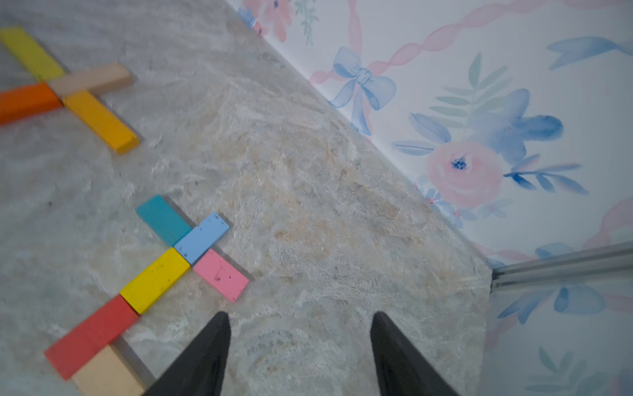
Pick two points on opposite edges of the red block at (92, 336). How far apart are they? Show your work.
True span ≈ 2.9 cm
Edge pixels: (80, 323), (102, 348)
Span in the image = √((102 - 80)² + (348 - 323)²) = 33 px
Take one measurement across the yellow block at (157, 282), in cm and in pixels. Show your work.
True span ≈ 3.1 cm
Edge pixels: (145, 269), (165, 291)
Span in the image = √((165 - 145)² + (291 - 269)²) = 30 px
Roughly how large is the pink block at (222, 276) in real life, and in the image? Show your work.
True span ≈ 6.0 cm
Edge pixels: (200, 258), (241, 292)
Span in the image = √((241 - 200)² + (292 - 258)²) = 53 px
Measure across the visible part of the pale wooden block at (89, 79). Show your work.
True span ≈ 3.5 cm
Edge pixels: (87, 70), (93, 94)
Span in the image = √((93 - 87)² + (94 - 70)²) = 25 px
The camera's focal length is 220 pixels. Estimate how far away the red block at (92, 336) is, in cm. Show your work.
Distance from the camera = focal length · true span / span in the image = 220 · 2.9 / 33 = 19.3 cm
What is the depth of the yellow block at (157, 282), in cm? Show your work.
Distance from the camera = focal length · true span / span in the image = 220 · 3.1 / 30 = 22.7 cm
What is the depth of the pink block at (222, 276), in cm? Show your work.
Distance from the camera = focal length · true span / span in the image = 220 · 6.0 / 53 = 24.9 cm
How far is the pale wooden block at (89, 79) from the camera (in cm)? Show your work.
Distance from the camera = focal length · true span / span in the image = 220 · 3.5 / 25 = 30.8 cm
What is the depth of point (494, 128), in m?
0.386
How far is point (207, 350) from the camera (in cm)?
7.4
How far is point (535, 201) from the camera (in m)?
0.412
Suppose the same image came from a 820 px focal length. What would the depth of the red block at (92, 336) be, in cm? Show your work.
Distance from the camera = focal length · true span / span in the image = 820 · 2.9 / 33 = 72.1 cm
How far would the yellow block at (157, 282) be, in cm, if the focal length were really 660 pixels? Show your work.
Distance from the camera = focal length · true span / span in the image = 660 · 3.1 / 30 = 68.2 cm
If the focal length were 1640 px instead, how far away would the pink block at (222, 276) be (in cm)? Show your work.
Distance from the camera = focal length · true span / span in the image = 1640 · 6.0 / 53 = 185.7 cm
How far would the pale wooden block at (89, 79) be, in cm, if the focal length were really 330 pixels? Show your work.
Distance from the camera = focal length · true span / span in the image = 330 · 3.5 / 25 = 46.2 cm
